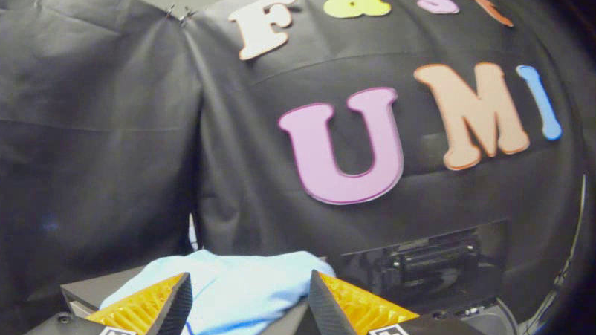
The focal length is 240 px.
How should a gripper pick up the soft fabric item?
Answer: Pinch a raised fold and lift gently.
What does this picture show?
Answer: It shows a gripper with yellow pads near a light blue cloth, in front of a dark backdrop with colourful letters.
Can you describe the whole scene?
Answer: A dark backdrop hangs behind the scene, decorated with large colourful letters, some of which are cut off at the top. Below it, a crumpled pale blue cloth lies near two gripper fingers with yellow ridged pads. Some dark equipment and a cable are visible at the lower right.
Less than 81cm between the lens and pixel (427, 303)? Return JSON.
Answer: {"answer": true}
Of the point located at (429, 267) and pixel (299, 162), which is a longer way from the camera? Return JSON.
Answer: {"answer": "pixel (299, 162)"}
